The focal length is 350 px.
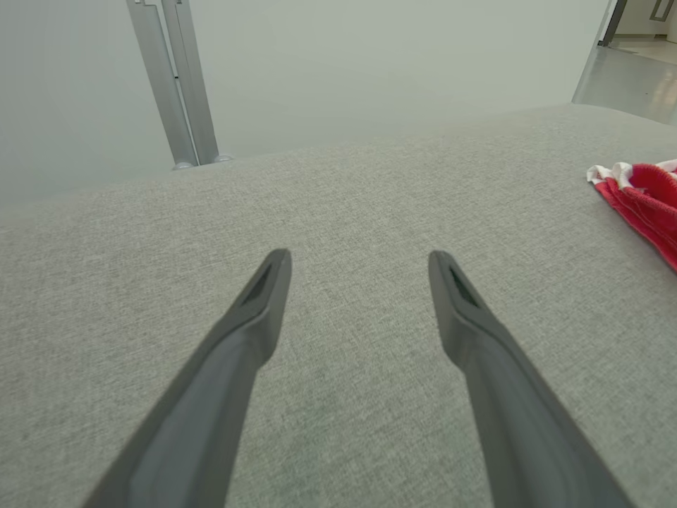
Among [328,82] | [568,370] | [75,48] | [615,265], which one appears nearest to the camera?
[568,370]

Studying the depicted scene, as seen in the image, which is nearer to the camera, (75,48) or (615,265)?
(615,265)

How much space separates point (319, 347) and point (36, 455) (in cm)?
10.6

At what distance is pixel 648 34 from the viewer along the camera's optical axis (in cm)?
337.5

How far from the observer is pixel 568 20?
0.762m

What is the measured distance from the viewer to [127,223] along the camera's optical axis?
0.744ft

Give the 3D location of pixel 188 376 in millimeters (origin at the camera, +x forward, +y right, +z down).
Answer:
(66, -28, 23)

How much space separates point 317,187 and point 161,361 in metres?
0.162

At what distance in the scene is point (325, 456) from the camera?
0.120 meters

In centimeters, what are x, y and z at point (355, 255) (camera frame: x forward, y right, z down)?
(19.9, 1.0, 0.1)

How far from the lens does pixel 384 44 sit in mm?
613

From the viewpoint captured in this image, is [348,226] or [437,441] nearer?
[437,441]

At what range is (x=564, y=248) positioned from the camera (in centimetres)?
20.7

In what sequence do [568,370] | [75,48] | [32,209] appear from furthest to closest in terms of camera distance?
[75,48]
[32,209]
[568,370]

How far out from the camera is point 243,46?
0.522 m

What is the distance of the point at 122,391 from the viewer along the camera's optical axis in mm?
136

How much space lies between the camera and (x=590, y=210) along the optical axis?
241mm

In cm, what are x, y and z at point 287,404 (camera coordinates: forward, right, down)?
(13.3, -1.9, 5.7)

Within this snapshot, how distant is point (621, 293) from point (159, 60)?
23.52 inches

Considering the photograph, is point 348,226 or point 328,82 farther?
point 328,82

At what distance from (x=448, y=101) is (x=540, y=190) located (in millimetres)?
571

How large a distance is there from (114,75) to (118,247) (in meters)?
0.412

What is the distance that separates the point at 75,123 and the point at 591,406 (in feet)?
2.120
